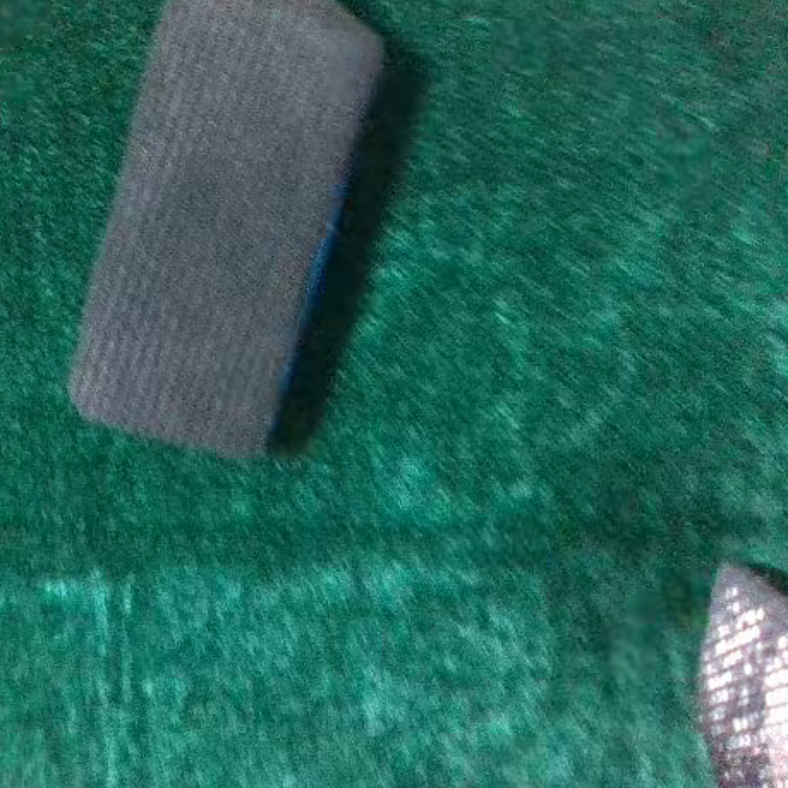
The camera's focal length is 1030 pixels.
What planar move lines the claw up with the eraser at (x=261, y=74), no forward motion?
Left by 1 centimetre, up by 5 centimetres.
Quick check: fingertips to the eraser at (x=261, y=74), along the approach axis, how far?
~16 centimetres.
